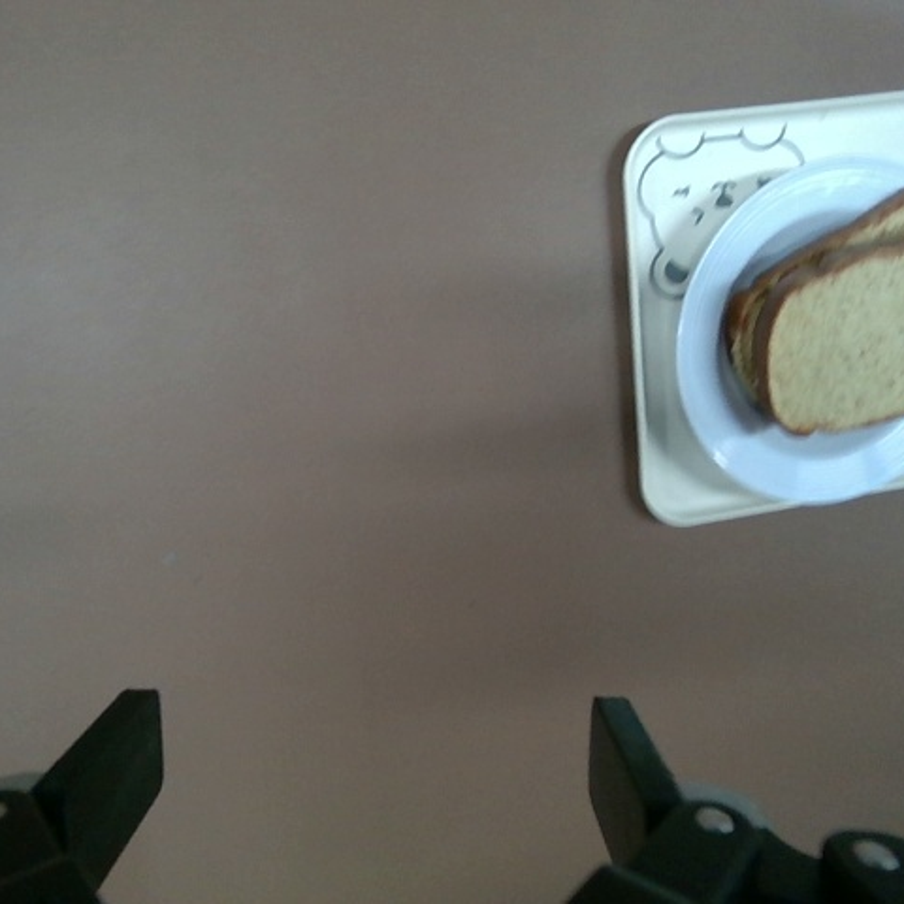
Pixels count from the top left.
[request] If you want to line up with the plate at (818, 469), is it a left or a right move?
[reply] right
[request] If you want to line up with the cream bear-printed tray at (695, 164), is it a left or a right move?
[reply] right
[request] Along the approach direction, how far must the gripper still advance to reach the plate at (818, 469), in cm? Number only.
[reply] 34.3
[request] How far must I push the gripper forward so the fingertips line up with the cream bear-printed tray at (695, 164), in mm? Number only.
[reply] 323
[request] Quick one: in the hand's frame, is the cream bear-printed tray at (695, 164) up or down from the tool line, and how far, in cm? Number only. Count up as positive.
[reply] 22.5
